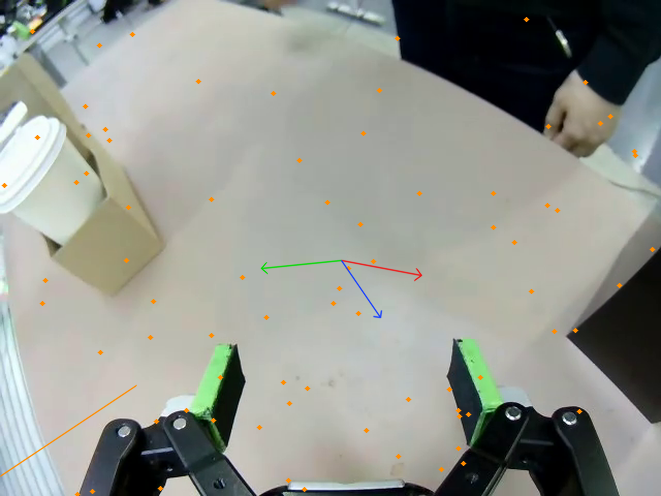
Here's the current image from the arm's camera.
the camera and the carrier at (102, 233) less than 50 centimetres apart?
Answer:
yes
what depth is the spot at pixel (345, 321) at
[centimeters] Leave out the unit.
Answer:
28.7
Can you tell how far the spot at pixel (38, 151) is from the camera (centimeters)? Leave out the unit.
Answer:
21.8
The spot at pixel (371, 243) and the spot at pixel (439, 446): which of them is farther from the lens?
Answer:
spot at pixel (371, 243)
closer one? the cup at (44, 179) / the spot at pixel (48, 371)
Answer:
cup at (44, 179)
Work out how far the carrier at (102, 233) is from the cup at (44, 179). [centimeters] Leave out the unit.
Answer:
8.2
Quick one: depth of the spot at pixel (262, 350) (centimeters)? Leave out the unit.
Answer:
28.9
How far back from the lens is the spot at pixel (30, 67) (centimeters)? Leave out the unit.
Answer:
24.3
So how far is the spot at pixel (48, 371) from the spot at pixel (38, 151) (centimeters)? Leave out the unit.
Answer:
25.4
